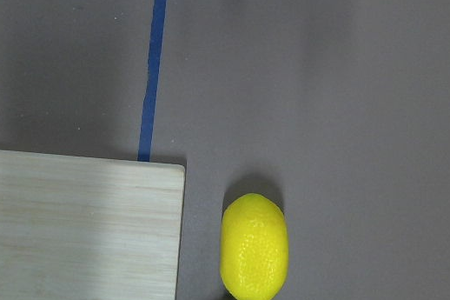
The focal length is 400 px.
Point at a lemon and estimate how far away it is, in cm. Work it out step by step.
Position in the image: (255, 249)
Endpoints: (221, 250), (287, 250)
Span in the image = 287 − 221 = 66 px
Physical span ≈ 5.0 cm
Distance from the camera = focal length × physical span / span in the image = 400 × 5.0 / 66 = 30.3 cm
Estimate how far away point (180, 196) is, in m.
0.322
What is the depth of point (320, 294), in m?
0.344
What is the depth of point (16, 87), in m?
0.326
